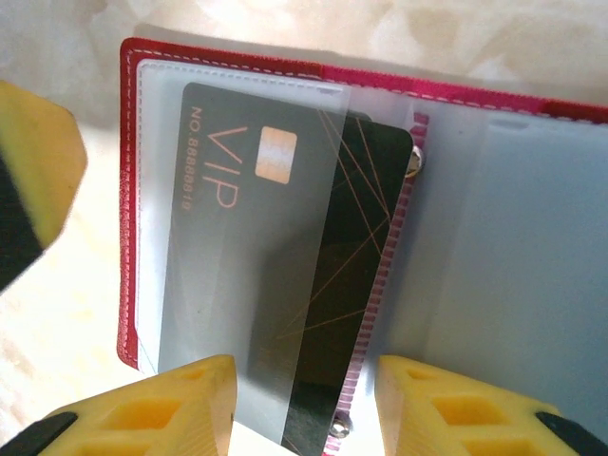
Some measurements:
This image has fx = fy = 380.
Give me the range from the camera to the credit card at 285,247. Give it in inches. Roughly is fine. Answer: Looks like 4 in.
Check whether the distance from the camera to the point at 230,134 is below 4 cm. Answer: no
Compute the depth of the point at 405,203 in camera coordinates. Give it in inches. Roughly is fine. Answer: Estimated at 3 in.
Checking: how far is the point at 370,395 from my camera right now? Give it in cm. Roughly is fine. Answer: Estimated at 10 cm.
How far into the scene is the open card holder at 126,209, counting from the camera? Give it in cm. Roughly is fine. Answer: 12 cm.
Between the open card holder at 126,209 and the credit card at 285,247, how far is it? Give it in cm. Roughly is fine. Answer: Looks like 6 cm.
